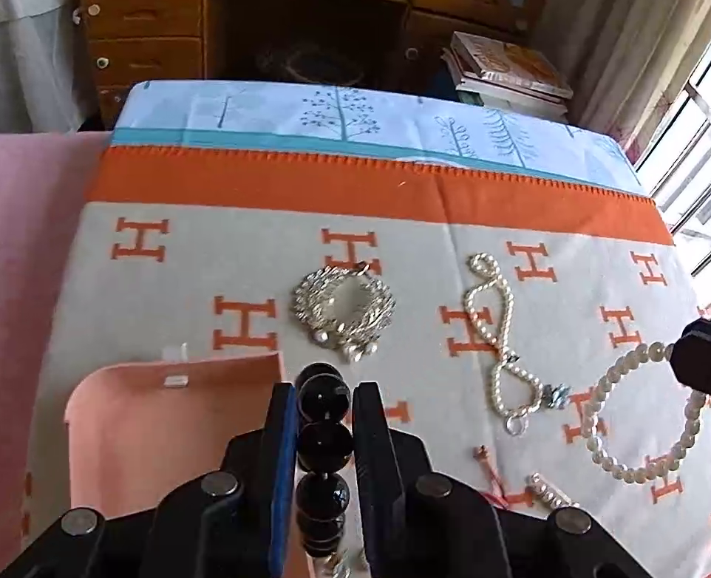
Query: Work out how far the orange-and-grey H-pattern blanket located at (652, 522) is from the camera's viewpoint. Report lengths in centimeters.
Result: about 28.8cm
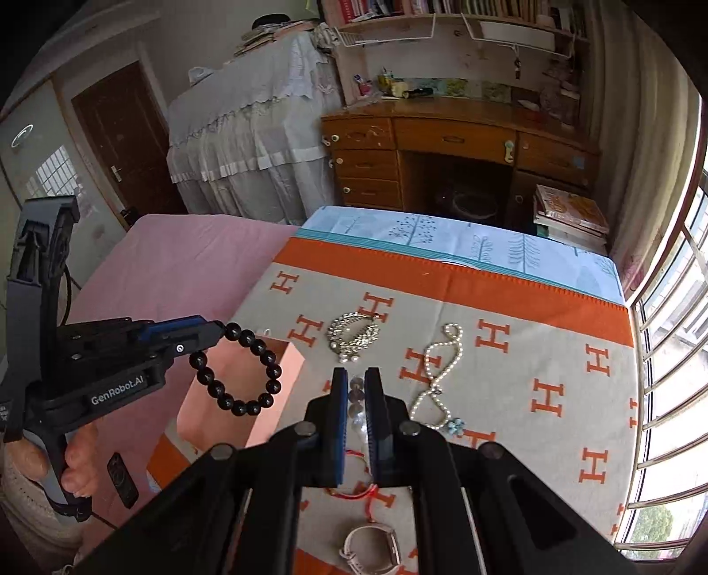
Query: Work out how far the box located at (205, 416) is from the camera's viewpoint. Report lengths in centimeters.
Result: about 32.8cm
